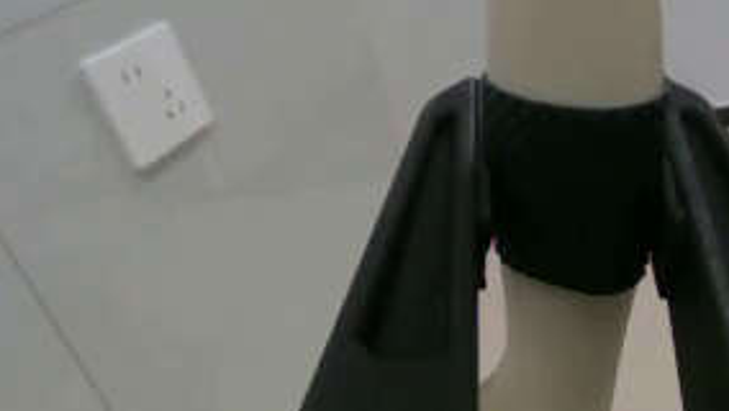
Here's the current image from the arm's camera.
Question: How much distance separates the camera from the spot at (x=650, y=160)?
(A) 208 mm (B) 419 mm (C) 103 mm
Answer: (C)

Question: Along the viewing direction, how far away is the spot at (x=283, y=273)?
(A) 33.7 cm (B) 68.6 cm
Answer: (B)

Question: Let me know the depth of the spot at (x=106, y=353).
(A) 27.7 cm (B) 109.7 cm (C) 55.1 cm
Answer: (C)

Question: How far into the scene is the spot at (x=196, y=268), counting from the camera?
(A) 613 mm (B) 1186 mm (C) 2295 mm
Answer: (A)

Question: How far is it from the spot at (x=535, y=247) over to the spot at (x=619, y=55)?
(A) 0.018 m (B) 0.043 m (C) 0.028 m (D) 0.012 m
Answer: (C)

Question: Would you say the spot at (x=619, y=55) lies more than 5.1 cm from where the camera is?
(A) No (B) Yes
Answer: (B)

